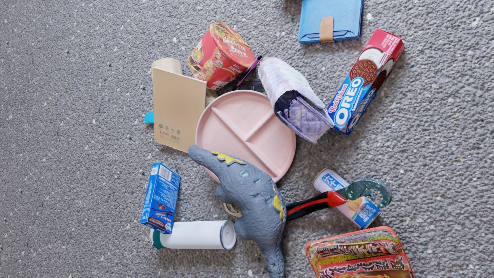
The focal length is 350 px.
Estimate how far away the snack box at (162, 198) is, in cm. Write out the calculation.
Edges: (168, 168), (155, 229)
Real span parallel to the image plane ≈ 15.4 cm
Span in pixels = sqrt((168 - 155)^2 + (229 - 168)^2) = 62 px
Depth = focal length * real span / span in pixels = 350 * 15.4 / 62 = 86.9 cm
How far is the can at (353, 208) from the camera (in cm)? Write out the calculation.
Edges: (318, 174), (373, 221)
Real span parallel to the image plane ≈ 14.2 cm
Span in pixels = sqrt((373 - 318)^2 + (221 - 174)^2) = 72 px
Depth = focal length * real span / span in pixels = 350 * 14.2 / 72 = 69.0 cm
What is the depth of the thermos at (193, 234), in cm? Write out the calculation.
Edges: (150, 234), (236, 234)
Real span parallel to the image plane ≈ 21.1 cm
Span in pixels = 236 - 150 = 86 px
Depth = focal length * real span / span in pixels = 350 * 21.1 / 86 = 85.9 cm
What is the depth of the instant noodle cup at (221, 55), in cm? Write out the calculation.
Edges: (195, 78), (239, 34)
Real span parallel to the image plane ≈ 14.5 cm
Span in pixels = sqrt((239 - 195)^2 + (78 - 34)^2) = 62 px
Depth = focal length * real span / span in pixels = 350 * 14.5 / 62 = 81.9 cm
